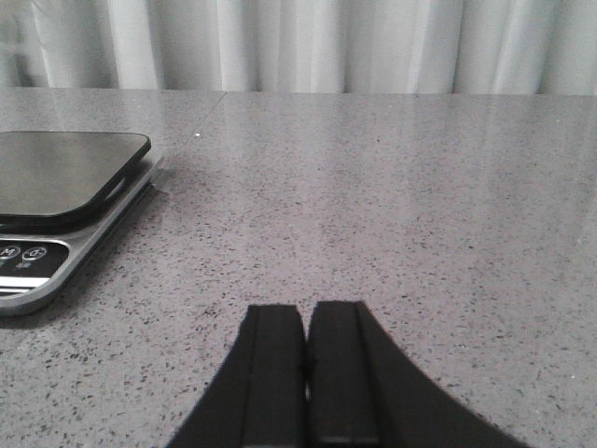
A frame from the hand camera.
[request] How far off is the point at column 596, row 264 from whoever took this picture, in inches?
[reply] ~11.0 inches
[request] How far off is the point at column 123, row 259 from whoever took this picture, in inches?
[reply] ~11.2 inches
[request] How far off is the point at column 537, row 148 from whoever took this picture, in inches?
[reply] ~17.9 inches
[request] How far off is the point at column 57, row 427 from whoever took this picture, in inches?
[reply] ~7.1 inches
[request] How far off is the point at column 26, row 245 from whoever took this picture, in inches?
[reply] ~10.1 inches
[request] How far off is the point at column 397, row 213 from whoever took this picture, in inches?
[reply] ~13.3 inches
